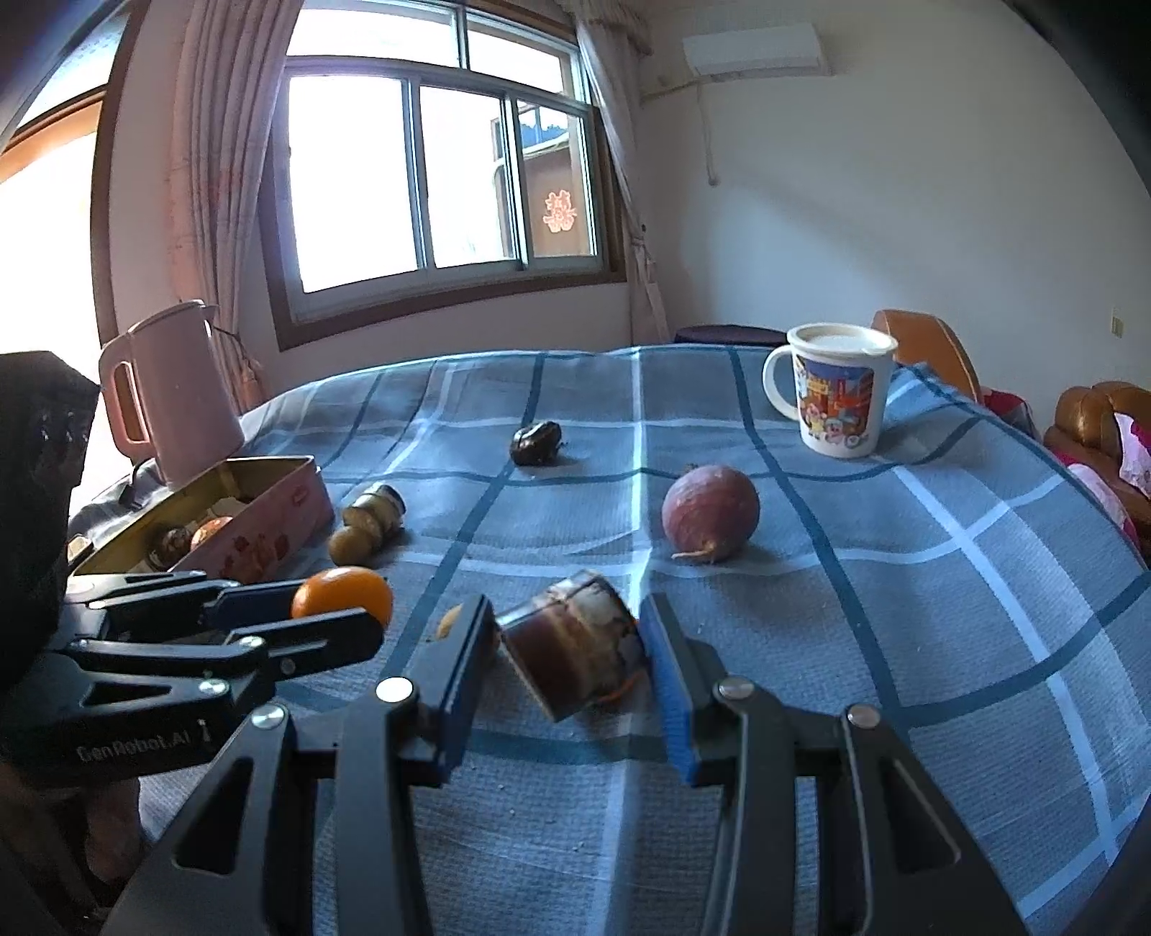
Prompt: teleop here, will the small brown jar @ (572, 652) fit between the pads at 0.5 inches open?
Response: no

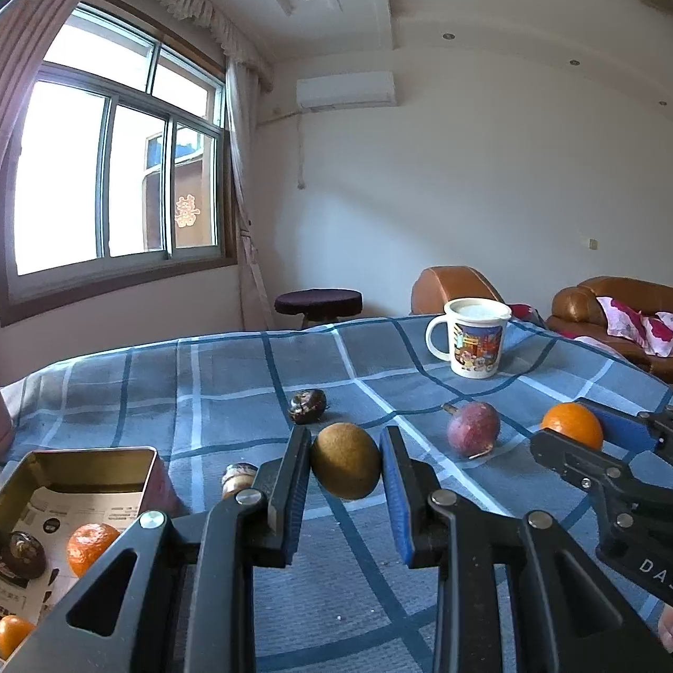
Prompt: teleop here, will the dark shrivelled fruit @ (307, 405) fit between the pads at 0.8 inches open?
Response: no

